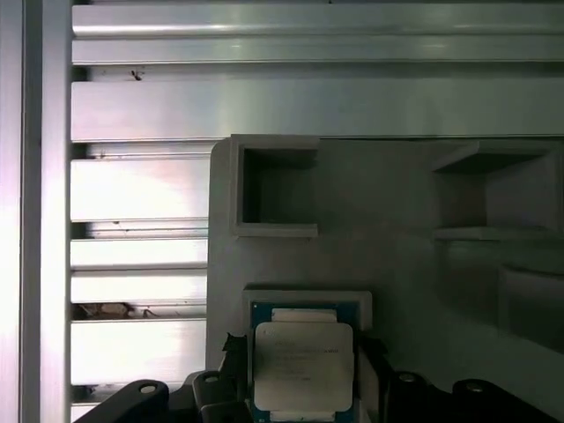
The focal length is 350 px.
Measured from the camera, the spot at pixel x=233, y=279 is 17 cm away.
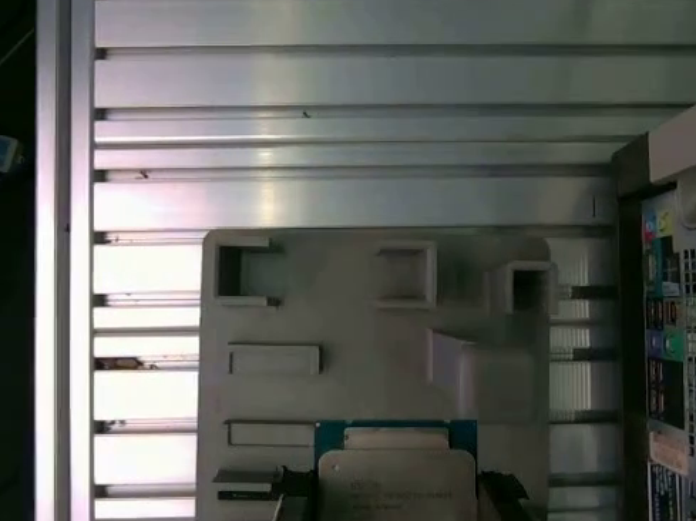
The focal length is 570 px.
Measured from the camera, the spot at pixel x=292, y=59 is 37 cm away.
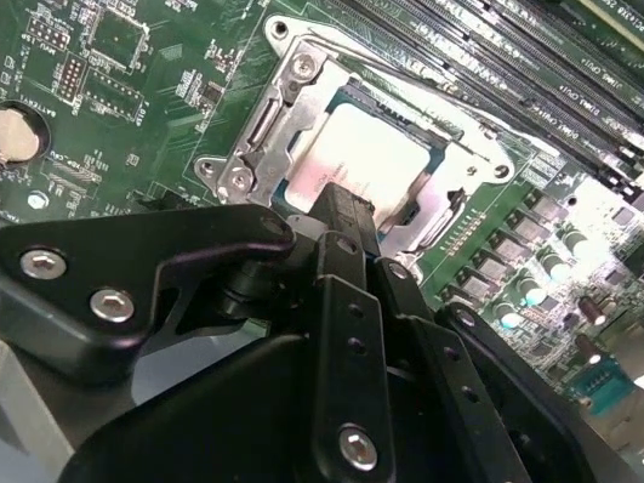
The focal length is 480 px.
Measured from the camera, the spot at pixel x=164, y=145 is 18 cm away.
